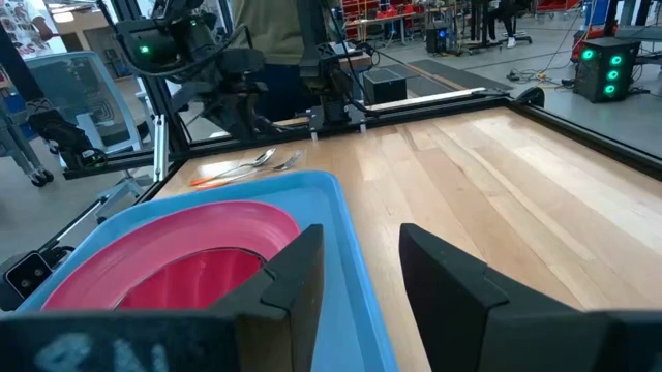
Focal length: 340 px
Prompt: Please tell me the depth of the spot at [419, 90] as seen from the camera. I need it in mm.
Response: 3480 millimeters.

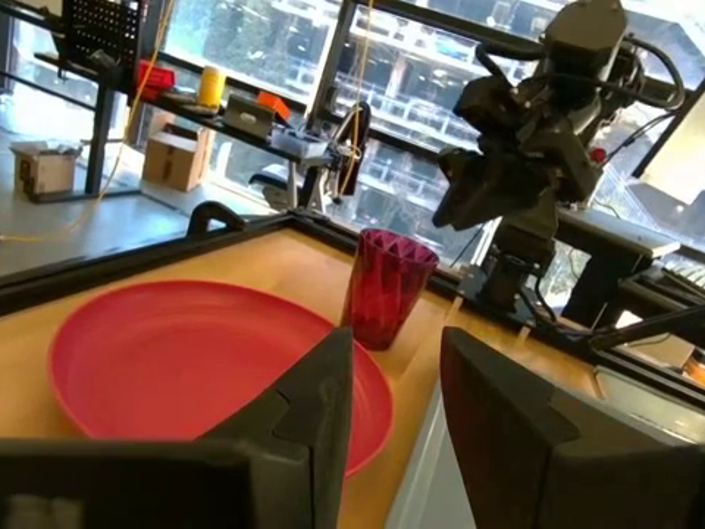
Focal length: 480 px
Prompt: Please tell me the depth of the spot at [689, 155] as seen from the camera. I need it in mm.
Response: 979 millimeters.

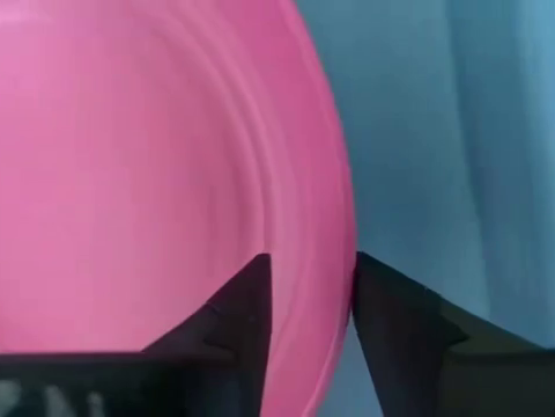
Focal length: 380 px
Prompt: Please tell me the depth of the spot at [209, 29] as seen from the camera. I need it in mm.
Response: 133 millimeters.

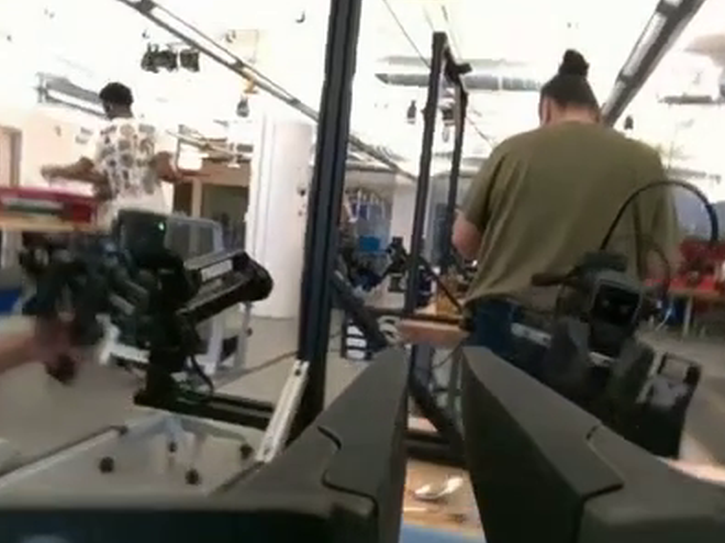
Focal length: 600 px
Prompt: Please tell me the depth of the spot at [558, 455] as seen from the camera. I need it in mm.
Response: 66 millimeters.

